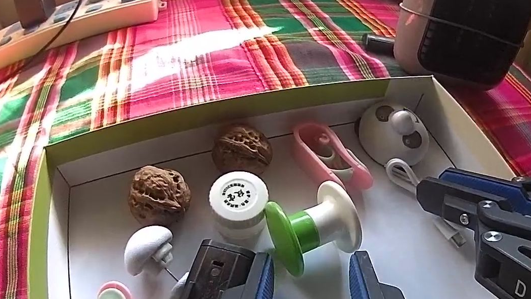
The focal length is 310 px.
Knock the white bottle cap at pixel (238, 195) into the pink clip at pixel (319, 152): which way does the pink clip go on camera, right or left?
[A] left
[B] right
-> [B]
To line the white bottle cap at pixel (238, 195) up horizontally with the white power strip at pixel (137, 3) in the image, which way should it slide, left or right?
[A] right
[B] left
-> [B]
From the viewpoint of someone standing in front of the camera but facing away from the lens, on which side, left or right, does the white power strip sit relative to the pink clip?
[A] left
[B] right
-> [A]
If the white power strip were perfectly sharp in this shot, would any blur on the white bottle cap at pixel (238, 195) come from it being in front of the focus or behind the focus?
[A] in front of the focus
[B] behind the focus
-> [A]
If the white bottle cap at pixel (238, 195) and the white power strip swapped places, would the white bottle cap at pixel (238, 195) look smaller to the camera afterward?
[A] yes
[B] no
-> [A]
